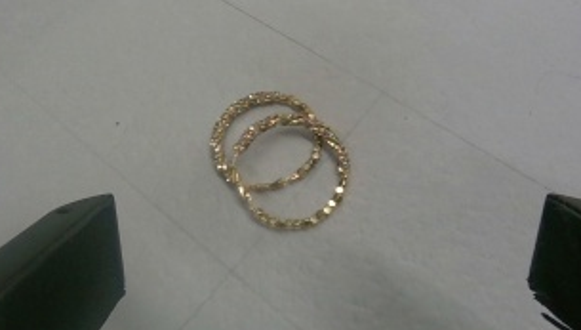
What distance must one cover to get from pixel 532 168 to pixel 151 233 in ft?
0.47

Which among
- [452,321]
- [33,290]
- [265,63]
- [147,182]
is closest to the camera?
[33,290]

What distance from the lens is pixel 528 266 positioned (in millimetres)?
137

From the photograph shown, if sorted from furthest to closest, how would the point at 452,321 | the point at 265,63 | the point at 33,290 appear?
the point at 265,63 > the point at 452,321 > the point at 33,290

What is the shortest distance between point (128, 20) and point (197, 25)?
3.5 cm

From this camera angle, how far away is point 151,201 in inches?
6.20

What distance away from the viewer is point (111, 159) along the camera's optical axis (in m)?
0.17

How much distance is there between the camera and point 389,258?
0.465 ft

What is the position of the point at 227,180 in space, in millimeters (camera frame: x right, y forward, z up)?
(-24, 157, -6)

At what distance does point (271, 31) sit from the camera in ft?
0.62

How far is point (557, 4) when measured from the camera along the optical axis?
0.605 ft

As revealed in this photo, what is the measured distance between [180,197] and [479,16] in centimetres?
15.0

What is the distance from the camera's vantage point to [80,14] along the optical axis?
0.20 meters

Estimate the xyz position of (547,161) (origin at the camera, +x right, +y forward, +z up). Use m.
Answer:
(0.095, 0.153, 0.001)

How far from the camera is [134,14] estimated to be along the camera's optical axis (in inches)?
7.89

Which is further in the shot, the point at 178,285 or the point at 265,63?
the point at 265,63

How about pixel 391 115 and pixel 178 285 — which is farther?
pixel 391 115

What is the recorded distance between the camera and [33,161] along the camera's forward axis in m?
0.17

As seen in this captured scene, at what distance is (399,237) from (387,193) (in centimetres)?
1.7

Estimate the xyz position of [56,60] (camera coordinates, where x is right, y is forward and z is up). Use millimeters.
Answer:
(-109, 192, 48)

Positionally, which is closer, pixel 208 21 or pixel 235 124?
pixel 235 124

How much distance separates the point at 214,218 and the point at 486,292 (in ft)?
0.32

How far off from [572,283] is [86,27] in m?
0.21
